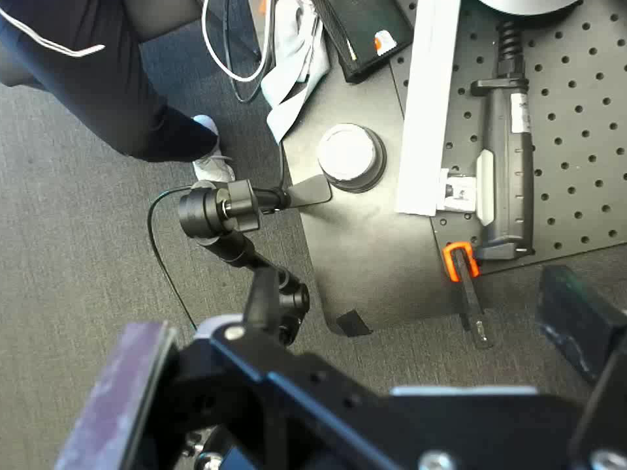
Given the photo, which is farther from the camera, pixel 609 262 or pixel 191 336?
pixel 191 336

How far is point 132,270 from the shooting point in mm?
1529

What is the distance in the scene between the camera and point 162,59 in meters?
1.496

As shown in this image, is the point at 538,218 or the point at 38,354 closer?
the point at 538,218

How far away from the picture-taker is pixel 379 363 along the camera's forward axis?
132.0 cm

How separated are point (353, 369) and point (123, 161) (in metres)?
0.956

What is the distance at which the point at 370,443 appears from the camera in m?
0.072

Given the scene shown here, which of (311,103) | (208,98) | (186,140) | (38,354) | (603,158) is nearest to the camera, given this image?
(603,158)

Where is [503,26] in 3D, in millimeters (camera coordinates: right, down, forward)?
(187, -205, 467)

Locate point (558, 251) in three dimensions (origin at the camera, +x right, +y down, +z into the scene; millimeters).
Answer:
(244, 17, 471)

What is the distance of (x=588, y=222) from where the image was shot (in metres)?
0.461

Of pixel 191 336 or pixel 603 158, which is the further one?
pixel 191 336

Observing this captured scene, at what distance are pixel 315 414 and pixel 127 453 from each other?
3.1 cm

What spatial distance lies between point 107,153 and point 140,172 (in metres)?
0.132

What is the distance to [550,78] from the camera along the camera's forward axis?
18.37 inches

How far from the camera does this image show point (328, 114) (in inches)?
21.23

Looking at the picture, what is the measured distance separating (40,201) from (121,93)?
3.094 feet

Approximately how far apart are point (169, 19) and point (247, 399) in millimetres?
918

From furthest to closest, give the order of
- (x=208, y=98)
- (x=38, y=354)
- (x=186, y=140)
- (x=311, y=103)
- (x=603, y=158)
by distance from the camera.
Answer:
(x=38, y=354) > (x=208, y=98) > (x=186, y=140) > (x=311, y=103) > (x=603, y=158)

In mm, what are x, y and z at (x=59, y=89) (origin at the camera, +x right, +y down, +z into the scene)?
(-430, -247, 825)

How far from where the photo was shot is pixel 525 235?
0.446m

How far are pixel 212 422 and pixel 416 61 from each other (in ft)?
1.478

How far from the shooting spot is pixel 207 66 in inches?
57.60
